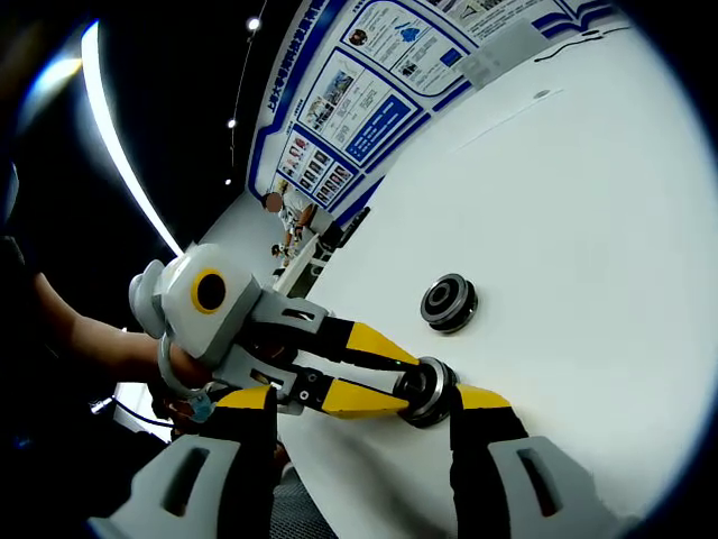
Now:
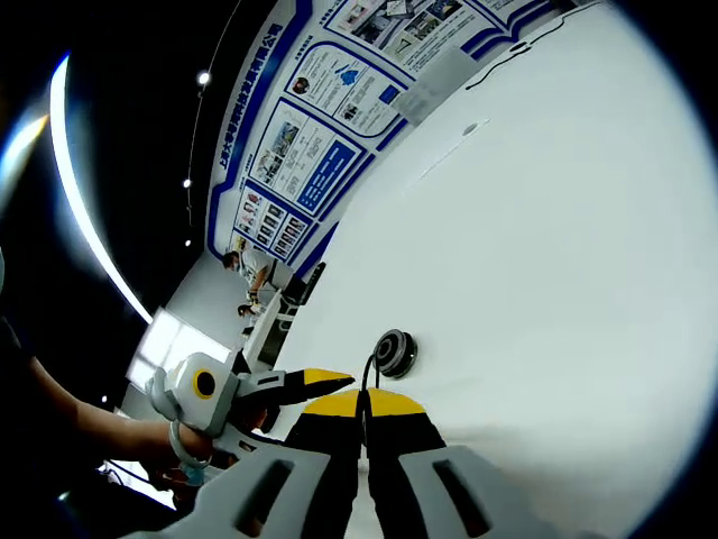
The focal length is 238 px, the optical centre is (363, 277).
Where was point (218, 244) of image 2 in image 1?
[259, 185]
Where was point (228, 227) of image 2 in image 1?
[271, 169]
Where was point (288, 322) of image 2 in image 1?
[320, 268]
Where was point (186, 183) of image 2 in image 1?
[231, 123]
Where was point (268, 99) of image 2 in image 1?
[322, 48]
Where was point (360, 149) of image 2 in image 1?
[416, 107]
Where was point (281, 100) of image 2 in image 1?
[336, 49]
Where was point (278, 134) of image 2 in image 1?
[331, 82]
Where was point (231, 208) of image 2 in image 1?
[276, 151]
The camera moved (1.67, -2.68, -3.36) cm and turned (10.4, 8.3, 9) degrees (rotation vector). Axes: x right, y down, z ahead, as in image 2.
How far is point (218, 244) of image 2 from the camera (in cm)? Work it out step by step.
Match in image 1: (259, 185)
Lens distortion: too large to triangulate
Depth ≈ 392.5 cm
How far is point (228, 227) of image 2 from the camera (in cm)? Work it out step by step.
Match in image 1: (271, 169)
Lens distortion: too large to triangulate
Depth ≈ 348.4 cm
